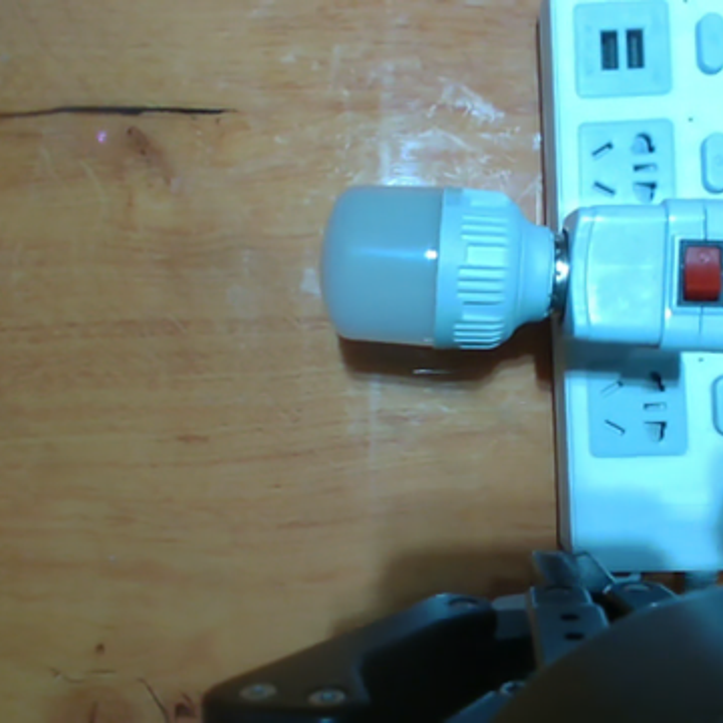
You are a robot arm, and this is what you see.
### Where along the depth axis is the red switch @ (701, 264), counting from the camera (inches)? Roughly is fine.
The camera is 10 inches from the red switch @ (701, 264).

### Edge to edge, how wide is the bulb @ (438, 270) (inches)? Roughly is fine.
Close to 2 inches.

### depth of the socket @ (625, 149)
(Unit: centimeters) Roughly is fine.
Somewhere near 32 centimeters.

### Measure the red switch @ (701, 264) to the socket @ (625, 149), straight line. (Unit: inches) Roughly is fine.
~3 inches

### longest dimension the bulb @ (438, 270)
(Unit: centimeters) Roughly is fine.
7 centimeters.

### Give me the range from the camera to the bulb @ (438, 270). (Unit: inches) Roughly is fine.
I'd estimate 10 inches.

